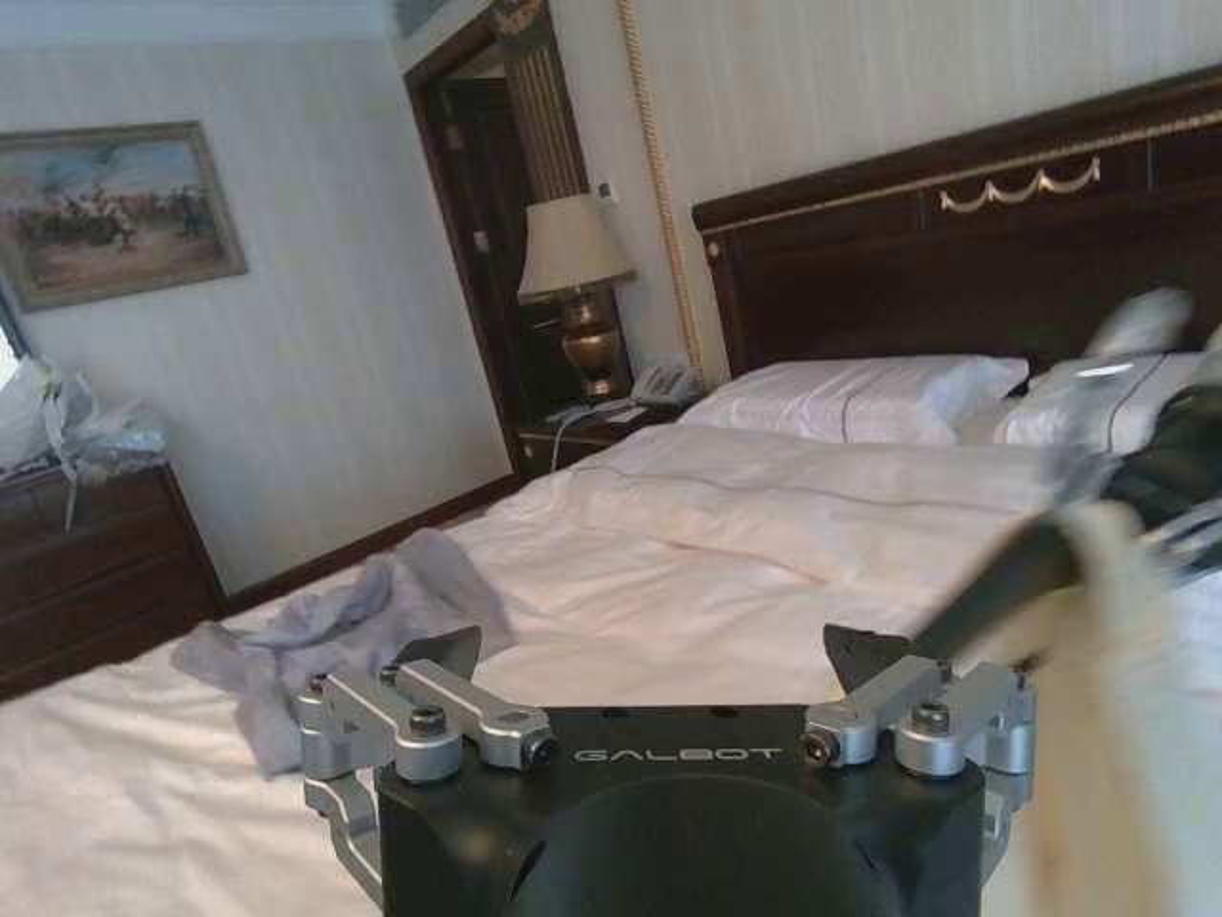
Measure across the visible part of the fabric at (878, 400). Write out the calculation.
Physical span ≈ 76.8 cm
Edge pixels: (703, 400), (999, 400)
Span in pixels = 999 − 703 = 296 px
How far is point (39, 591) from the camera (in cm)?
246.5
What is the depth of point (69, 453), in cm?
247.7
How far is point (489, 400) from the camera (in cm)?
402.4
